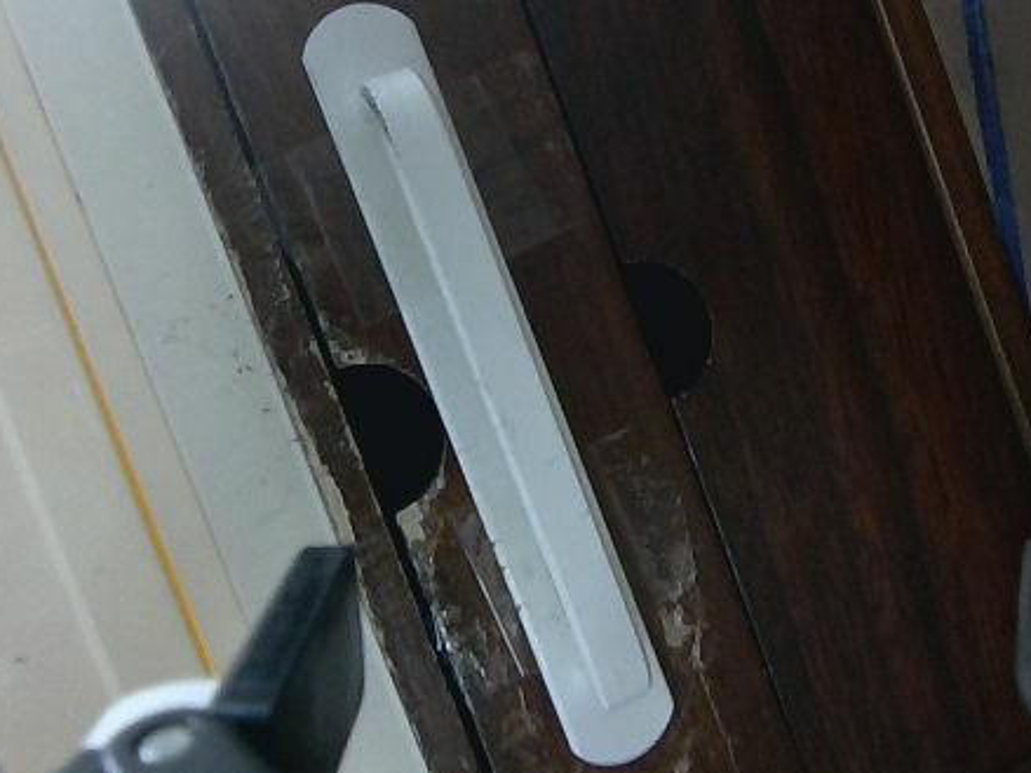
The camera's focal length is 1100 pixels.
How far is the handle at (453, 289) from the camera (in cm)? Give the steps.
Physical span ~ 20.6 cm
Edges: (345, 7), (632, 758)
Apparent span = sqrt((632 - 345)**2 + (758 - 7)**2) = 804 px
Distance = focal length * physical span / apparent span = 1100 * 20.6 / 804 = 28.2 cm
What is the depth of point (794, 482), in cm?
30.7
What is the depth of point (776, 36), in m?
0.309
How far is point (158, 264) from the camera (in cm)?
27.0
